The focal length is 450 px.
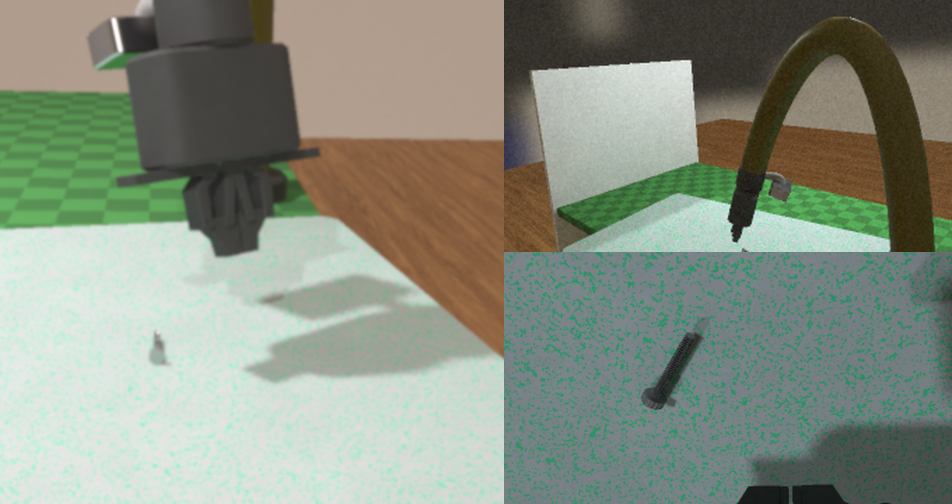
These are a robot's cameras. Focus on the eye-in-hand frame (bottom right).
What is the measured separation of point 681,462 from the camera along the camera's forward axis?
0.200 m

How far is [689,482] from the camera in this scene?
0.204 m

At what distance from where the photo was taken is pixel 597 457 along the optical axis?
203 mm

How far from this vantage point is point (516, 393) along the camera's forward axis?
0.632 feet

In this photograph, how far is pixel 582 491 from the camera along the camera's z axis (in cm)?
21.2

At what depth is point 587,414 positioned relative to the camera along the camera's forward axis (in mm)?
194

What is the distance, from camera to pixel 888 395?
174 mm

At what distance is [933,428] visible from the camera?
0.587 ft

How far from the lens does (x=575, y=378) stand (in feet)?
0.612

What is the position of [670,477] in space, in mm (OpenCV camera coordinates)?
(-25, 43, 204)
